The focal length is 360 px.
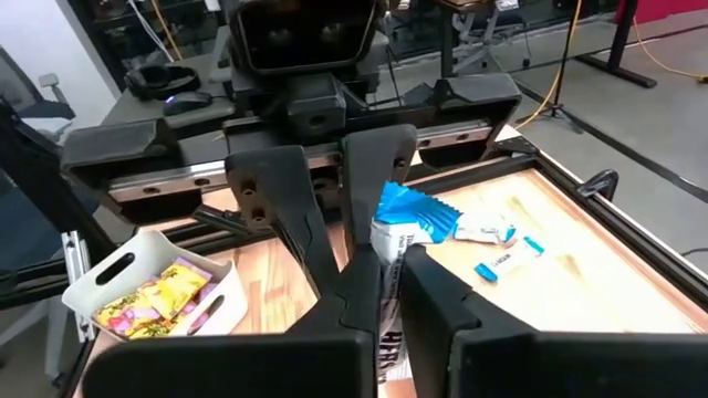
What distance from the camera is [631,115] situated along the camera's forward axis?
7.489 ft

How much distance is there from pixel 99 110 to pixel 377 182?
3.521 metres

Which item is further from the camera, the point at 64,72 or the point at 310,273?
the point at 64,72

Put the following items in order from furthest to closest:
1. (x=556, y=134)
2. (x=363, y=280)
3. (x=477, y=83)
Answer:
(x=556, y=134) > (x=477, y=83) > (x=363, y=280)

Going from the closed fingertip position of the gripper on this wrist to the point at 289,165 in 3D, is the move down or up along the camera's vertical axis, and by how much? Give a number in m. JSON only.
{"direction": "up", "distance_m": 0.031}

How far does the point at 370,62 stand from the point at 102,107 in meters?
3.509

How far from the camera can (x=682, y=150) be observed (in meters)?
1.935

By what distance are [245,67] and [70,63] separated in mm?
3460

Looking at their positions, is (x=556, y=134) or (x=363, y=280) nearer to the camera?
(x=363, y=280)

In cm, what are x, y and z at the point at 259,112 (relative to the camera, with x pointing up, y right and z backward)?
(3.5, -4.1, -14.6)

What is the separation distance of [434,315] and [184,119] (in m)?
0.969

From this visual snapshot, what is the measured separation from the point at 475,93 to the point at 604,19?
464.9 centimetres

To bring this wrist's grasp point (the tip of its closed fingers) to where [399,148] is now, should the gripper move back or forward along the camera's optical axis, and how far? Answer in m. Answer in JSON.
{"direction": "forward", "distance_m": 0.033}

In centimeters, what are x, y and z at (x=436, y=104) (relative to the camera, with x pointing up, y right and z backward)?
(4.3, 3.4, -16.3)

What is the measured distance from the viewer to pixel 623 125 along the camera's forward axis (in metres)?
2.207

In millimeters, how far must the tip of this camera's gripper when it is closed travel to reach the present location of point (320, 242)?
34

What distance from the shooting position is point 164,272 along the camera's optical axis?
51.2cm

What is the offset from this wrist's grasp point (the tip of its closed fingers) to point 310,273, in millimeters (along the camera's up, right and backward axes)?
(-8, -29, -20)

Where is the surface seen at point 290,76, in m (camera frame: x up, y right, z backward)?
(0.049, -0.028, -0.144)

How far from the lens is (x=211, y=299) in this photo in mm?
415

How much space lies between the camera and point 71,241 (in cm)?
50.4

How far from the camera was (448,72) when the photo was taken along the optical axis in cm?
263.5

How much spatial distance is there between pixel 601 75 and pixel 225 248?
10.605ft

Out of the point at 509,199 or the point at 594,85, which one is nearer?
the point at 509,199

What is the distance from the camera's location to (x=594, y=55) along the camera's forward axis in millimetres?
3018

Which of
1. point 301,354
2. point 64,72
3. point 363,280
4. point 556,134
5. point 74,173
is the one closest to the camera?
point 301,354

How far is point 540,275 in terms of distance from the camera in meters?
0.462
